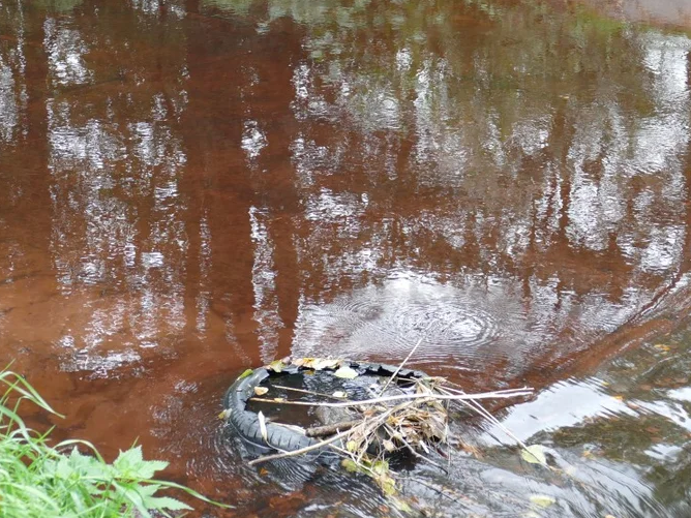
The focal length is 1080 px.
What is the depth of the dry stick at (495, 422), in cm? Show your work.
Opposite edges: (466, 400), (525, 446)
Actual span ≈ 21.7 cm
Apparent span = sqrt((525 - 466)^2 + (446 - 400)^2) = 75 px
Depth = focal length * actual span / apparent span = 1080 * 21.7 / 75 = 312.5 cm
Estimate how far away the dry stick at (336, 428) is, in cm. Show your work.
Opposite edges: (304, 432), (359, 422)
Actual span ≈ 15.8 cm
Apparent span = sqrt((359 - 304)^2 + (432 - 422)^2) = 56 px
Depth = focal length * actual span / apparent span = 1080 * 15.8 / 56 = 304.7 cm
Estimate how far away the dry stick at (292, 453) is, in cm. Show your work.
Opposite edges: (248, 464), (346, 434)
Actual span ≈ 28.4 cm
Apparent span = sqrt((346 - 248)^2 + (464 - 434)^2) = 102 px
Depth = focal length * actual span / apparent span = 1080 * 28.4 / 102 = 300.7 cm
